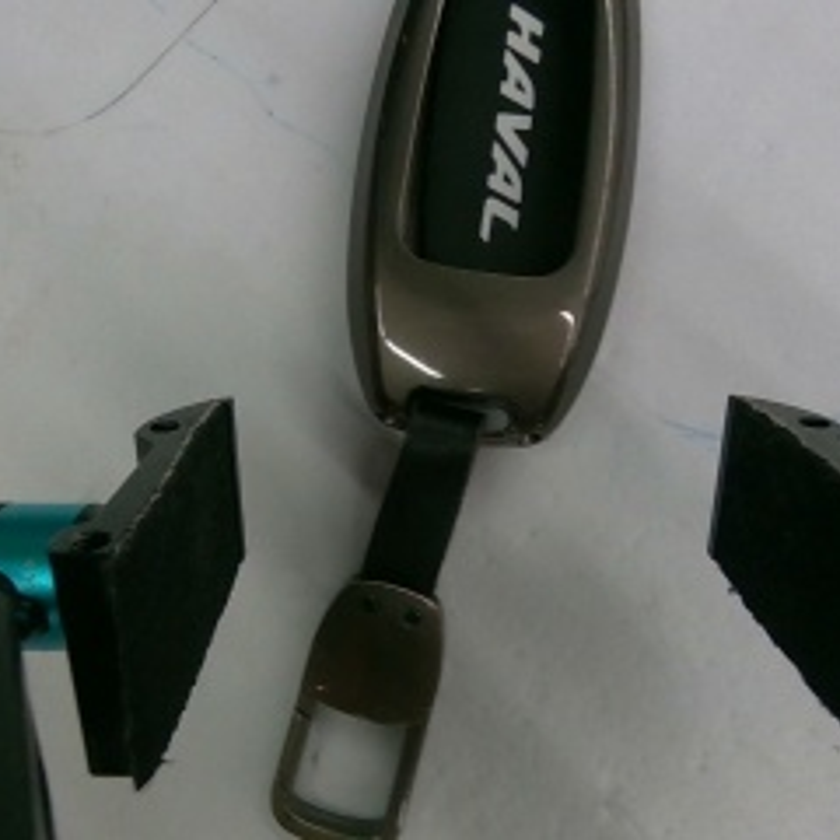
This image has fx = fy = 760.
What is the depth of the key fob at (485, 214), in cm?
11.0
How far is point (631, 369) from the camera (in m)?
0.124
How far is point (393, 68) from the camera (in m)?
0.113
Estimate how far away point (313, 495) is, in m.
0.125
